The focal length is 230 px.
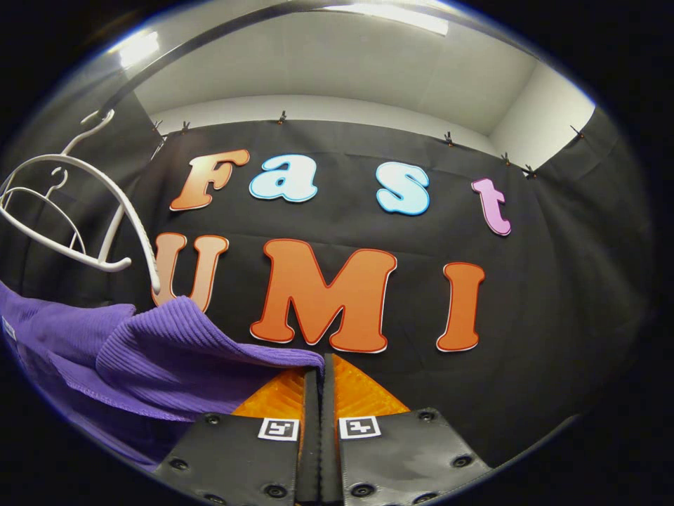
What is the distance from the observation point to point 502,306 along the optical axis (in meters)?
0.612

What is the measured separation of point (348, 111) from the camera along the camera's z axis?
1.455 m

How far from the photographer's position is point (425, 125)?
1.469m

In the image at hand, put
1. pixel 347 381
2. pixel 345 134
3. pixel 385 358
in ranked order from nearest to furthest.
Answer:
pixel 347 381 < pixel 385 358 < pixel 345 134

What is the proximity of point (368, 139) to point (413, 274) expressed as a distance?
2.298ft

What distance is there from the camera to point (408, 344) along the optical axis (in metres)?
0.550

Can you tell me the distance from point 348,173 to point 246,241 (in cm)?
45.9

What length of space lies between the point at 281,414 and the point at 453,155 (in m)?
1.192

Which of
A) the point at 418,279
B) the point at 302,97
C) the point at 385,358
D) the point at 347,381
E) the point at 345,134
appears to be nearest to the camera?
the point at 347,381

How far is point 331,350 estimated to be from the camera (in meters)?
0.537

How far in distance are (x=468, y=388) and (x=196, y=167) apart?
1.422 meters

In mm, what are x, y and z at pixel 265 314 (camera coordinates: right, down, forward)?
(-190, 188, 564)

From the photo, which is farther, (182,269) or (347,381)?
(182,269)

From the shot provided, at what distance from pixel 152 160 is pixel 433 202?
4.392 ft

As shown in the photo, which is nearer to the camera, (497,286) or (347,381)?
(347,381)

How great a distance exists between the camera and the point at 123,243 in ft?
1.956

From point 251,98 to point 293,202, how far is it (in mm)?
1784

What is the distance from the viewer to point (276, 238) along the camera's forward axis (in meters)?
0.667

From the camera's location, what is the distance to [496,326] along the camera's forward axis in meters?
0.583

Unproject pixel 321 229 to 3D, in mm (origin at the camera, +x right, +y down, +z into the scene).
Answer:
(-46, -82, 687)

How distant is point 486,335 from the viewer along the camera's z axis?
22.42 inches

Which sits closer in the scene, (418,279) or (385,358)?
(385,358)

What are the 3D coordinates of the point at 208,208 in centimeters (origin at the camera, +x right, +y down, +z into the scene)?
(-46.5, -19.0, 71.5)
